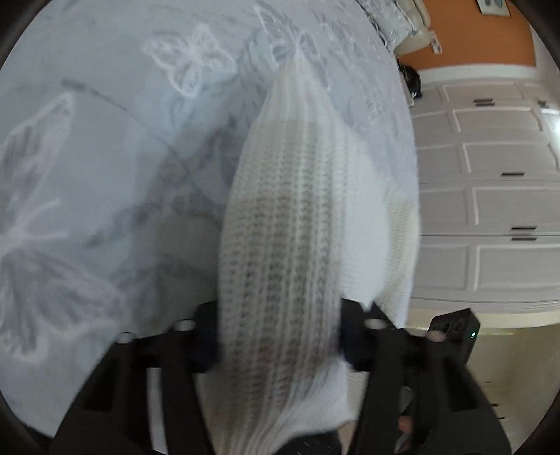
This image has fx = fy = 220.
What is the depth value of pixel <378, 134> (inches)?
16.1 in
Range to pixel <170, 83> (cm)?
10.5 cm
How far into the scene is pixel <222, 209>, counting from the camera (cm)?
13.8 cm
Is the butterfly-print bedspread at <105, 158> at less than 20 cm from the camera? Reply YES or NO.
YES
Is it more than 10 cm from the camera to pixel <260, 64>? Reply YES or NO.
YES
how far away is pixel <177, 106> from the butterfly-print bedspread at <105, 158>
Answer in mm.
59 mm
